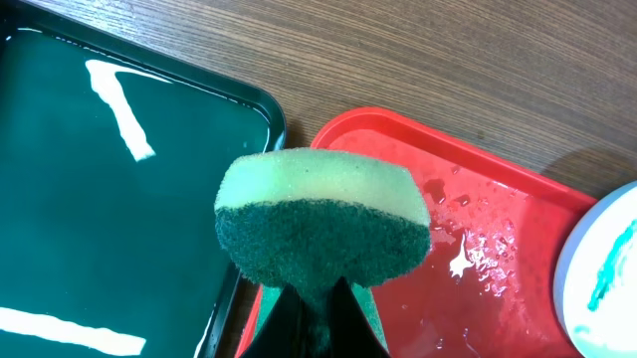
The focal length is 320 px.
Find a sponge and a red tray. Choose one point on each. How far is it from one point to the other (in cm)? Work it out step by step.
Sponge: at (323, 220), depth ≈ 8.1 cm
Red tray: at (468, 308), depth ≈ 27.4 cm
Offset across the image ≈ 16.1 cm
Depth offset = 27.4 − 8.1 = 19.3 cm
Total distance = √(offset across the image² + depth offset²) = √(16.1² + 19.3²) = 25.1 cm
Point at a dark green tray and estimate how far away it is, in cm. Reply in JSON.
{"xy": [129, 125], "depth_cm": 21.3}
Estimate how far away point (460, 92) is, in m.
0.263
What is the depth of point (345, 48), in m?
0.242
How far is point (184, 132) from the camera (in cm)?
22.0
